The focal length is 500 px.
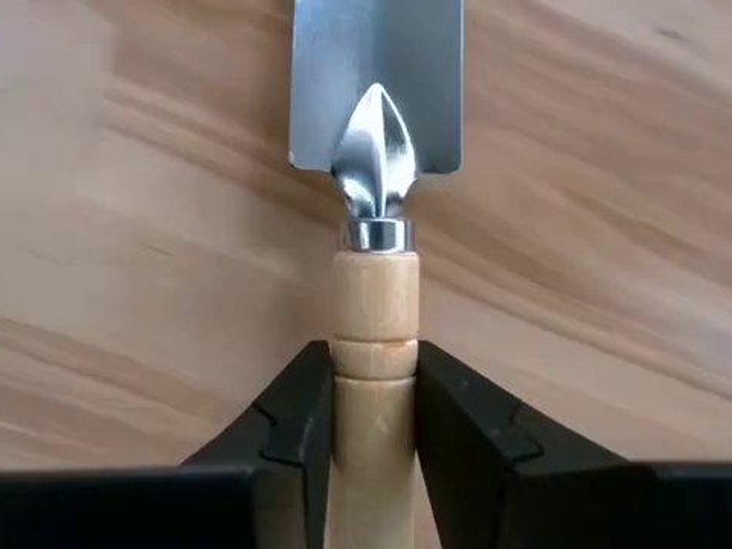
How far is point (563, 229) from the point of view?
0.399 feet

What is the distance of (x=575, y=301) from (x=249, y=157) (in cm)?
8.7

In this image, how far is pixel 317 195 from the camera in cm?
11.3

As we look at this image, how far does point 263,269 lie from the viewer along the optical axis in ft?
0.38

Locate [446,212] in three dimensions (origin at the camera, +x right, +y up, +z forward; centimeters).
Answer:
(1.8, 1.4, 11.7)

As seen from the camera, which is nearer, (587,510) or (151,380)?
(587,510)

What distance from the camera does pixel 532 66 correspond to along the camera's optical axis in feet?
0.36

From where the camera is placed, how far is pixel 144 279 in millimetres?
115

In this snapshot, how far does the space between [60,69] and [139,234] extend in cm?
3.9

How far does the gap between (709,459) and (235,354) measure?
0.13 meters

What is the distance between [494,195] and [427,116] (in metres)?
0.03

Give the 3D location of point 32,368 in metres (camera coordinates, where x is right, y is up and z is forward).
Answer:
(-0.085, -0.024, 0.119)

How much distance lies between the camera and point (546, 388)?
0.13 meters

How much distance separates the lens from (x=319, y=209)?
0.11 m

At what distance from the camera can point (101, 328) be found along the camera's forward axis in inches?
4.63

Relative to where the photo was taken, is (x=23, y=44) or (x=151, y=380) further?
(x=151, y=380)

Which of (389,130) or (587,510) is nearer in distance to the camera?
(587,510)
